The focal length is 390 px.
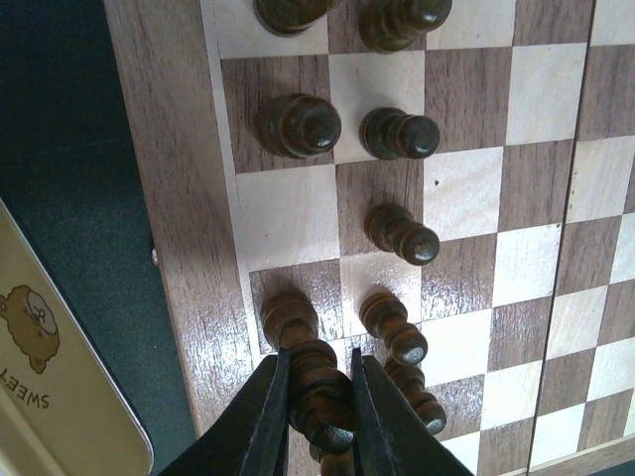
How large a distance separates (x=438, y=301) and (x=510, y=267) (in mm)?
31

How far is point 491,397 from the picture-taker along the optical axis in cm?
16.5

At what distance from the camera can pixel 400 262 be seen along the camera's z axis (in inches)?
5.27

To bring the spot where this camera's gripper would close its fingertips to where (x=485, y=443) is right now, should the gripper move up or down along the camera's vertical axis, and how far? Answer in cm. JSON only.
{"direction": "down", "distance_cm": 5.8}

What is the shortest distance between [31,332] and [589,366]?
0.217m

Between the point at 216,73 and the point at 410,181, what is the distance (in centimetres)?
6.6

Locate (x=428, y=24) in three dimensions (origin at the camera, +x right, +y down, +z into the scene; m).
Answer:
(0.025, -0.049, 0.087)

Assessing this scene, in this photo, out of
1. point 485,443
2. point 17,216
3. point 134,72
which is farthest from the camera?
point 485,443

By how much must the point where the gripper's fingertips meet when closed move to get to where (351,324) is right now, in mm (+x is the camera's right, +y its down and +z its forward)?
(11, -3, 41)

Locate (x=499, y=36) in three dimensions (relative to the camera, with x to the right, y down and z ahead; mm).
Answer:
(55, -62, 118)

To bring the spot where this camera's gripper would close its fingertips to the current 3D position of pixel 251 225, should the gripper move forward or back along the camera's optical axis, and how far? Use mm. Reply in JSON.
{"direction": "forward", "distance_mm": 22}

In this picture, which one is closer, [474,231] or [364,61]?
[364,61]

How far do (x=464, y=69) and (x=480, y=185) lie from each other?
38 mm

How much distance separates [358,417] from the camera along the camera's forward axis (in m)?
0.074

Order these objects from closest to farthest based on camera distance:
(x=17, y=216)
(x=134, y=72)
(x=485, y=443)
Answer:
(x=134, y=72)
(x=17, y=216)
(x=485, y=443)

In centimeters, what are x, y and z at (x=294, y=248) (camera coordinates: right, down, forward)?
(-0.8, 0.3, 12.3)

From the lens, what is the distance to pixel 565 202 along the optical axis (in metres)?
0.143

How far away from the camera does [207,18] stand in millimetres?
99

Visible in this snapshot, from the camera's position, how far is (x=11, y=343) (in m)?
0.102

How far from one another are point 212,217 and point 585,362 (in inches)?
6.81

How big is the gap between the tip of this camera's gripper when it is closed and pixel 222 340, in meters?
0.045

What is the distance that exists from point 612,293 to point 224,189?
16.5cm

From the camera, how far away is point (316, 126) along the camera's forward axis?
72 mm

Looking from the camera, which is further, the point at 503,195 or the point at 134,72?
the point at 503,195

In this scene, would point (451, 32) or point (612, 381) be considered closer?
point (451, 32)

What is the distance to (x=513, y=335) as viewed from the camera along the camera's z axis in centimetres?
15.7

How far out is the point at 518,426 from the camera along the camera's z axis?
17.5 centimetres
